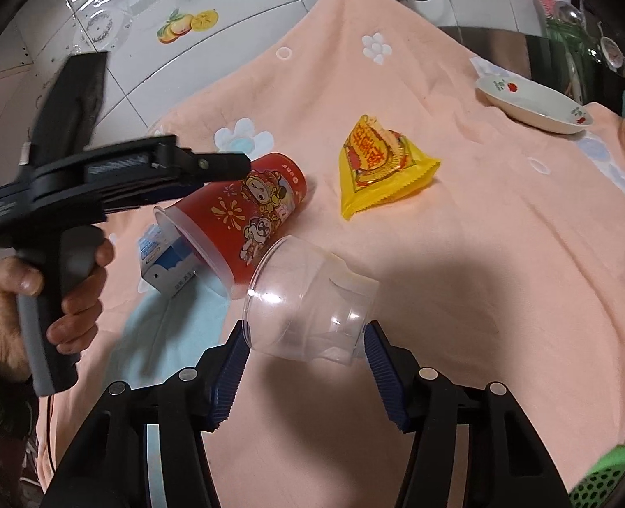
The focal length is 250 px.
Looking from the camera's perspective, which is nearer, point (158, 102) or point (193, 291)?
point (193, 291)

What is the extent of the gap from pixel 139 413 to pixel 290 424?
0.09m

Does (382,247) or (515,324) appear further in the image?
(382,247)

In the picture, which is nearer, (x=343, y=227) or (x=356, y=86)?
(x=343, y=227)

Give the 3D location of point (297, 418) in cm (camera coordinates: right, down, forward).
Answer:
(-0.7, 8.9, 11.7)

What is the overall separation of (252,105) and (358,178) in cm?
24.9

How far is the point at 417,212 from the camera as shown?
6.92 inches

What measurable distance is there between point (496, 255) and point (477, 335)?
0.05 metres

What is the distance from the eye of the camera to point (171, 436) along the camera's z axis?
44 millimetres

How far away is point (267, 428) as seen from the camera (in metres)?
0.12

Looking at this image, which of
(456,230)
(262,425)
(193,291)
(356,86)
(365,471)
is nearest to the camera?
(365,471)

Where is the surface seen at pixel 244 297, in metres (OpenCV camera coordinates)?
(-0.054, 0.034, 0.191)

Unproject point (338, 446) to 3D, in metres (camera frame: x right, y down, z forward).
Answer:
(0.014, 0.096, 0.099)

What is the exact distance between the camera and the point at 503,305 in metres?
0.11

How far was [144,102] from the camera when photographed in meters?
0.29

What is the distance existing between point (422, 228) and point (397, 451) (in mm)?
140

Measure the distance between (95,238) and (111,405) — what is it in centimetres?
11.2

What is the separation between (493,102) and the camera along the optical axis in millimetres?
215

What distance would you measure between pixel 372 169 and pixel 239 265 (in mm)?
124

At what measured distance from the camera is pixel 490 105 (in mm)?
223

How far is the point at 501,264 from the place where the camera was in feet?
0.40

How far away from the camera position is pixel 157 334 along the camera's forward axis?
204 millimetres

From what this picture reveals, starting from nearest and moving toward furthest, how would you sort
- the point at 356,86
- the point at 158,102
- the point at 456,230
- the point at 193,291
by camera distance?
the point at 456,230
the point at 193,291
the point at 356,86
the point at 158,102
